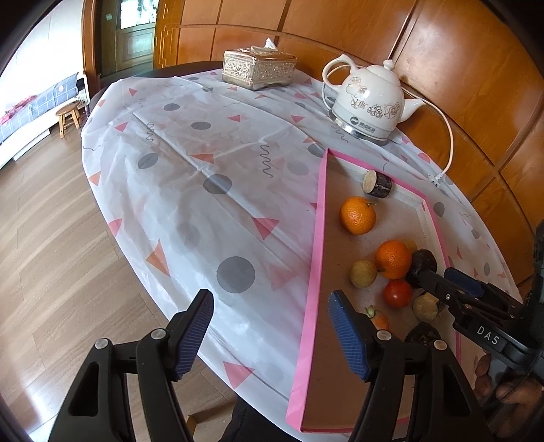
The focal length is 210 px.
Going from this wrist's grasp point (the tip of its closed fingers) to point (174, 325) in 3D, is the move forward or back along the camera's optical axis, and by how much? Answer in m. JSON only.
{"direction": "back", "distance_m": 0.055}

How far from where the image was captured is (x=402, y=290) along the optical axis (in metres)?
0.16

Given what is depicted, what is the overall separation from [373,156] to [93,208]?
1.06 m

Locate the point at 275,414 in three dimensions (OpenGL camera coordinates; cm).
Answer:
(0.4, -14.6, -12.6)

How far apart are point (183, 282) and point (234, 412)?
7.30 inches

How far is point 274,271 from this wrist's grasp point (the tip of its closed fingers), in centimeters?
4.2

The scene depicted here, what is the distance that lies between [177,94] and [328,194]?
0.38 metres

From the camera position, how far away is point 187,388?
1.568 ft

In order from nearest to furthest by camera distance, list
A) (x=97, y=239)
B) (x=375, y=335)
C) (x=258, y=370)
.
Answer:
1. (x=375, y=335)
2. (x=258, y=370)
3. (x=97, y=239)

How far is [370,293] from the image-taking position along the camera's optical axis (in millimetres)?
178

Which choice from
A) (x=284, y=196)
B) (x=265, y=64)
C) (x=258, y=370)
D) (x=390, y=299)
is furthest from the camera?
(x=265, y=64)

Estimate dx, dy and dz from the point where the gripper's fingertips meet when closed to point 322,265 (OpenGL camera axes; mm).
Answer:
(38, 14, -19)

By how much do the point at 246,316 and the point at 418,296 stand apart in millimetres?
176

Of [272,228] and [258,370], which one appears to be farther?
[272,228]

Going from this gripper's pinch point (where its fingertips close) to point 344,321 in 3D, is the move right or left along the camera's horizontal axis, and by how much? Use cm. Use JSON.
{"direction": "right", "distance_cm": 3.4}

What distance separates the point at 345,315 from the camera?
87mm

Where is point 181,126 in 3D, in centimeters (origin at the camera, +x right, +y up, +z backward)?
(-13.5, 16.6, -26.4)

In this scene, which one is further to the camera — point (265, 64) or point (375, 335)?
point (265, 64)

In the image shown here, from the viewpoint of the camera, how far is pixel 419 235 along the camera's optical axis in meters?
0.25

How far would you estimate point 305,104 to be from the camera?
40.4 cm

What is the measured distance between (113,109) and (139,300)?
1.878 ft

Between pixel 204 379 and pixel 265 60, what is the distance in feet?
2.87

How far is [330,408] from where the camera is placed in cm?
11.5

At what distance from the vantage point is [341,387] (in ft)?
0.41

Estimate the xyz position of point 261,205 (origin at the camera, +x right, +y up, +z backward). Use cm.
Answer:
(-0.9, 3.1, -20.7)

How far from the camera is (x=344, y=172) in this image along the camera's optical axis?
0.27 m
